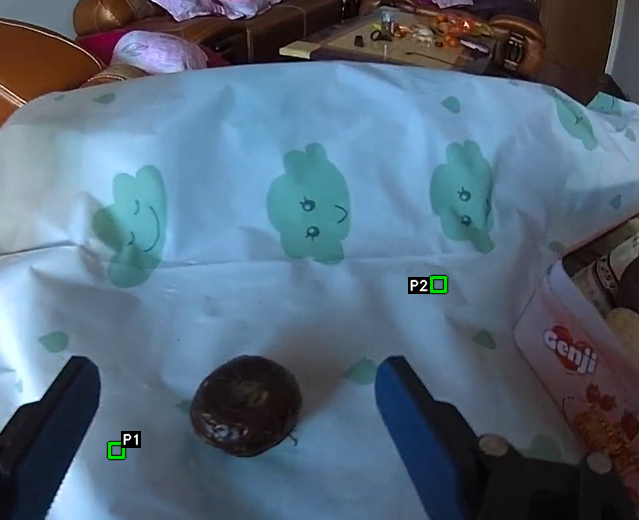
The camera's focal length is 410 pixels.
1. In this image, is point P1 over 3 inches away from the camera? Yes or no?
Yes
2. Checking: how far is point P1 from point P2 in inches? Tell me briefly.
6.3 inches
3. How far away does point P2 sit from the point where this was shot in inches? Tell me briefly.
Looks like 7.9 inches.
